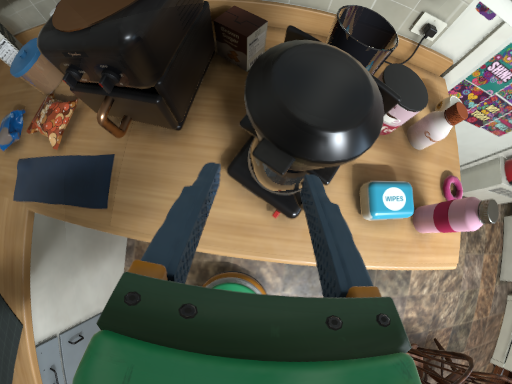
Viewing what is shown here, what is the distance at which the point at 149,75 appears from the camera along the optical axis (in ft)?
1.076

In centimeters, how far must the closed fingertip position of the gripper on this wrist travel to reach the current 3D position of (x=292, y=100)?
8.3

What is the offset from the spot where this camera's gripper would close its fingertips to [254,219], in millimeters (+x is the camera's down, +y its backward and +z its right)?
(67, -348, -7)

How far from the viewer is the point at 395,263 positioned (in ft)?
1.680

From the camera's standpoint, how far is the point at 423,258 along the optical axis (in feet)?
1.695

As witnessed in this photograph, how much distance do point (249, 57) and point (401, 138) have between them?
44.6cm

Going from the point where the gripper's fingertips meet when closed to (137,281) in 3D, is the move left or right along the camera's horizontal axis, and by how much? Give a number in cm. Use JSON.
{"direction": "left", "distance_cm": 3.6}

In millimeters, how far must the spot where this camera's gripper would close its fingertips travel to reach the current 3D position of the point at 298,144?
61

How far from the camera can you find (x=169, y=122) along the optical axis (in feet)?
1.522

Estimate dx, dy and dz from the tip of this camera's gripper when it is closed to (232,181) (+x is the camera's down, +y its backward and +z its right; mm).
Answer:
(-14, -359, -55)

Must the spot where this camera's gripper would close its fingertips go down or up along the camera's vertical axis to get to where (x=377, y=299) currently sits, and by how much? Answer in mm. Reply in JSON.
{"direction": "down", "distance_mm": 40}

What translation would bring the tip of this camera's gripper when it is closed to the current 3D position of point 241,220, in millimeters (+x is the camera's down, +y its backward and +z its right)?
(69, -347, -35)

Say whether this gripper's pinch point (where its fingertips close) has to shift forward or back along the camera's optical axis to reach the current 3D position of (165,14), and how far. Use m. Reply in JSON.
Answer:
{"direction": "forward", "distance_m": 0.111}

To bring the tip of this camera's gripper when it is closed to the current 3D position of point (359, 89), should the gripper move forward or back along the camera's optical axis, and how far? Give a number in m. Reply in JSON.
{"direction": "forward", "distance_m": 0.038}

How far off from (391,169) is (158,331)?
2.056 ft

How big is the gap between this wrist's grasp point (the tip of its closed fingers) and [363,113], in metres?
0.119

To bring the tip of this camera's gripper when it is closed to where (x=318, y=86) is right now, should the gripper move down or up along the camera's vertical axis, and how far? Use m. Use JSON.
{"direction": "up", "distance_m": 0.088}

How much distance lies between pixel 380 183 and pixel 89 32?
596 mm

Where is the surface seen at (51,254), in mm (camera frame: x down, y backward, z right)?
(231, -658, -755)

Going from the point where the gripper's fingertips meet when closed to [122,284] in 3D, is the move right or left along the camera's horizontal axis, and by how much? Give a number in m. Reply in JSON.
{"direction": "left", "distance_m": 0.040}
